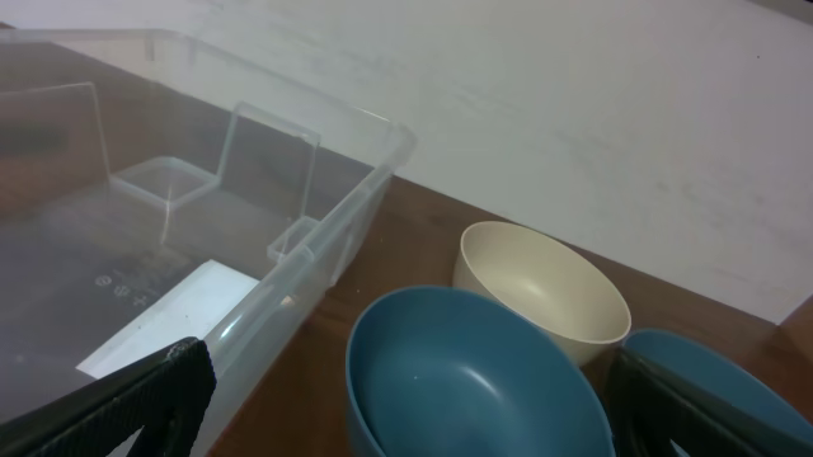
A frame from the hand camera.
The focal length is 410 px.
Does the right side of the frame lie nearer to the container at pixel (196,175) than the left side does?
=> no
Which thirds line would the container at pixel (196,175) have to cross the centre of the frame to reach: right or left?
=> right
